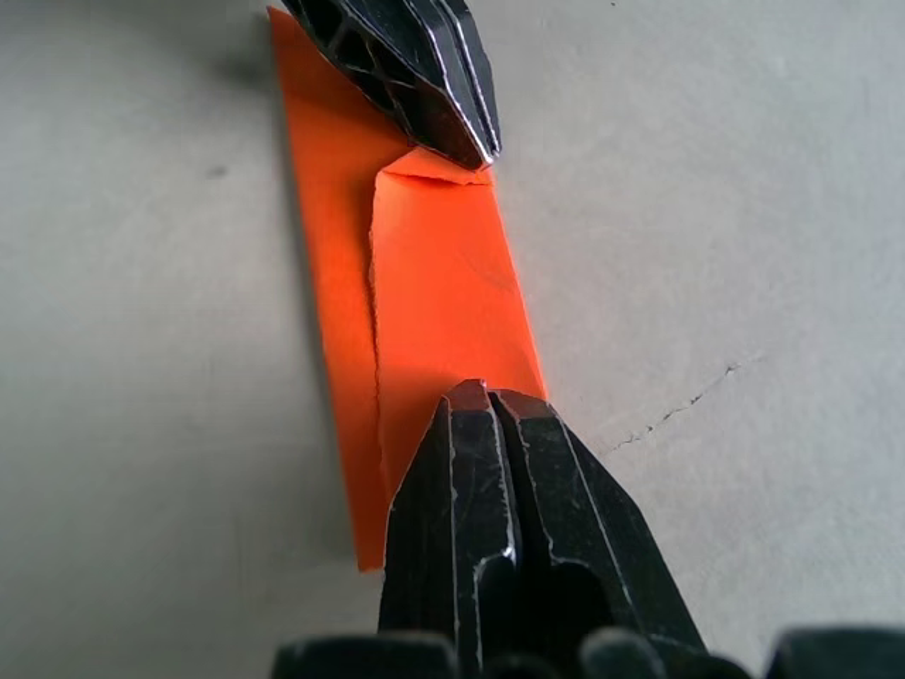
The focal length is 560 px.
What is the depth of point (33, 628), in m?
0.085
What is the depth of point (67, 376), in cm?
9.9
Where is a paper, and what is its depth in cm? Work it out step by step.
Pixel: (416, 283)
Opposite edges: (315, 290), (509, 258)
Span in the image = sqrt((509 - 315)**2 + (290 - 258)**2) = 197 px
True span ~ 4.1 cm
Distance = focal length * true span / span in the image = 560 * 4.1 / 197 = 11.7 cm
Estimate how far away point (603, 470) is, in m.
0.072
